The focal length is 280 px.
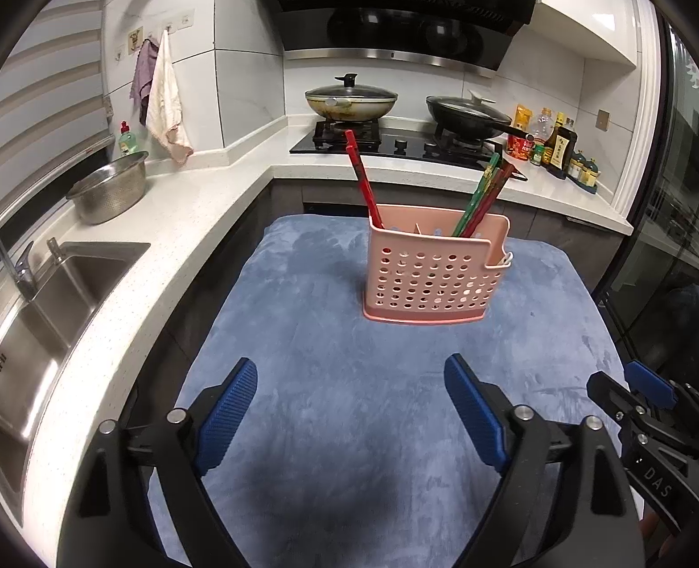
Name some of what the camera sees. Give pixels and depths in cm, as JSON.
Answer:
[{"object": "blue mat", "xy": [339, 350], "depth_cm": 34.2}, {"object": "pink basket", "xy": [430, 278], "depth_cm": 31.6}]

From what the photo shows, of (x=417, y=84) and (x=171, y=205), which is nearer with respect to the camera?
(x=171, y=205)

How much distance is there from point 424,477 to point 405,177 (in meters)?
0.65

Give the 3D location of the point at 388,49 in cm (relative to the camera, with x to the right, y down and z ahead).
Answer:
(15.3, -92.1, 77.8)

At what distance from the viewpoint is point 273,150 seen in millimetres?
776

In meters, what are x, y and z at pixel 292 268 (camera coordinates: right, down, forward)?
(-0.095, -0.026, 0.451)

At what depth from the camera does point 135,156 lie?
1.806ft

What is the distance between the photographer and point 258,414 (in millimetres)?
274

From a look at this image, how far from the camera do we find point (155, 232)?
0.43 metres

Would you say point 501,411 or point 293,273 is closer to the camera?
point 501,411

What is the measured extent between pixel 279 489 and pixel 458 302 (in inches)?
12.36

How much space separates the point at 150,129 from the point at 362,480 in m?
0.91

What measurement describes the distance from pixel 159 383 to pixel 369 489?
0.33m

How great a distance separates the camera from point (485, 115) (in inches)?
26.72

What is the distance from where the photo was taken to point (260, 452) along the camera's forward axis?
0.24 m

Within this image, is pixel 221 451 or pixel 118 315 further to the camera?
pixel 118 315

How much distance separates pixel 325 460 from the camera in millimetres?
242

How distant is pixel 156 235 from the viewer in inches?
16.65
